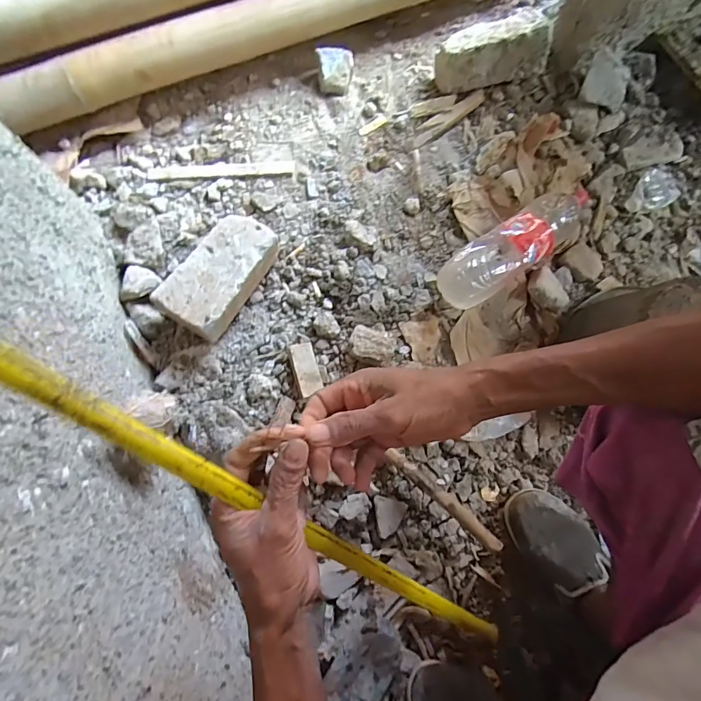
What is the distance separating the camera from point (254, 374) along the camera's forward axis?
68.1 cm

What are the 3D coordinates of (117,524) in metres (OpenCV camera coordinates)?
(-0.243, 0.182, 0.439)

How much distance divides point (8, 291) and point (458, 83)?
0.809 metres

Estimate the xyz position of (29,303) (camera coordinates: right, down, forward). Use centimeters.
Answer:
(-34.3, -5.0, 44.9)

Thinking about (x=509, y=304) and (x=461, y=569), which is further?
(x=509, y=304)

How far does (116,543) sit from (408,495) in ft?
1.354

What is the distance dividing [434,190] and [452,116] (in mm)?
163

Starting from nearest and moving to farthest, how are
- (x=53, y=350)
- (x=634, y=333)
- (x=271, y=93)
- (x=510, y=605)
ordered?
(x=634, y=333) < (x=53, y=350) < (x=510, y=605) < (x=271, y=93)

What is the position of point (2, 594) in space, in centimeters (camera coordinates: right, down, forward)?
(-23.2, 16.3, 28.0)

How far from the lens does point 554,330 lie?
0.722 metres

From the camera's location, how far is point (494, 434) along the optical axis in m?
0.677

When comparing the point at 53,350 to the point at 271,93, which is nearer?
the point at 53,350

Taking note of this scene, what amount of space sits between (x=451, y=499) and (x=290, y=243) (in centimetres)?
50.3

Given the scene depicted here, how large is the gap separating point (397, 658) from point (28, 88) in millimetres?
1125

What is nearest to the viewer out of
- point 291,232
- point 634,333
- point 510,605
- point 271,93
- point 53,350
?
point 634,333

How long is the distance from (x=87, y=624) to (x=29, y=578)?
0.229ft

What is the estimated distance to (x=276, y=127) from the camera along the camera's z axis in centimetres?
84.2

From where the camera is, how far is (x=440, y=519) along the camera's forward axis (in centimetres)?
65.9

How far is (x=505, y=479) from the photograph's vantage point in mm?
672

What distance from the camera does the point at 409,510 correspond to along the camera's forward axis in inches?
26.42

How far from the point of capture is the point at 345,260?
74.2 cm

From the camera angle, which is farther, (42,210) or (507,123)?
(507,123)

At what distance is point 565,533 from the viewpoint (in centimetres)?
60.9
